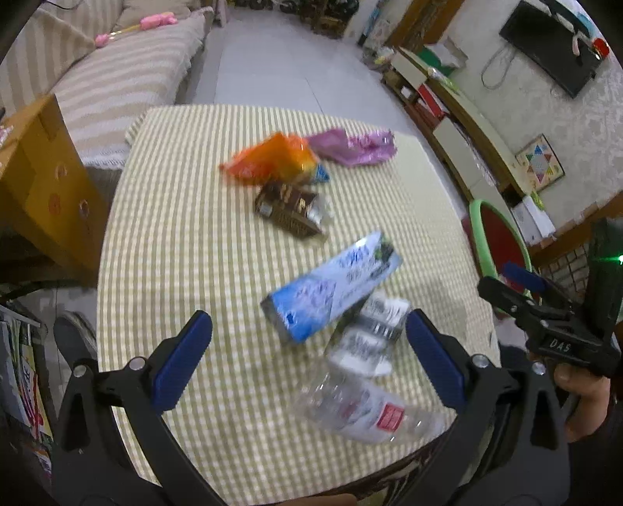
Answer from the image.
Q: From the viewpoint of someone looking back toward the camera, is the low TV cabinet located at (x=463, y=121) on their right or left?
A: left
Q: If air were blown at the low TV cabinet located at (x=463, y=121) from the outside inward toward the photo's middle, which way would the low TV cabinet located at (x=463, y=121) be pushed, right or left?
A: left
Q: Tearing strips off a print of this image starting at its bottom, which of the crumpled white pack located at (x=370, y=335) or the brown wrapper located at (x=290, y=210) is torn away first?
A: the crumpled white pack
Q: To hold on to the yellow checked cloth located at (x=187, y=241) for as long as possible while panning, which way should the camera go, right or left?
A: left
